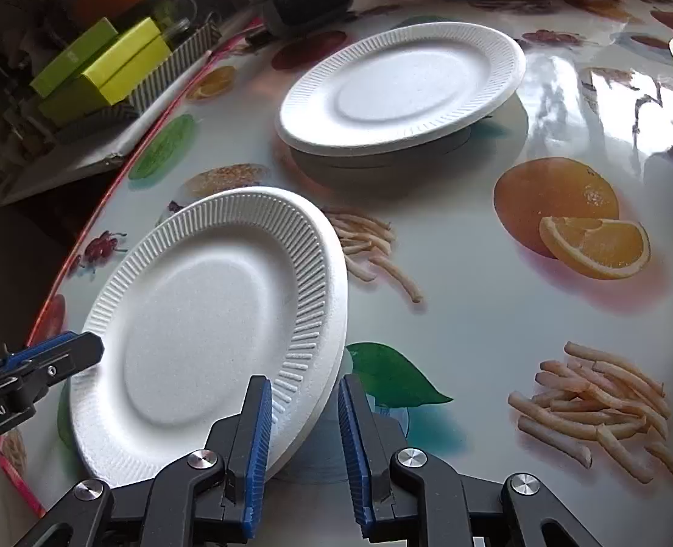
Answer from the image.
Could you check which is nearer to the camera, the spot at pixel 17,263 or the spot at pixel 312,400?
The spot at pixel 312,400.

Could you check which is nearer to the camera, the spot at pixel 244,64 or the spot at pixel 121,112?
The spot at pixel 244,64.

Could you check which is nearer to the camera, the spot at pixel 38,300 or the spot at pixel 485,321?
The spot at pixel 485,321.

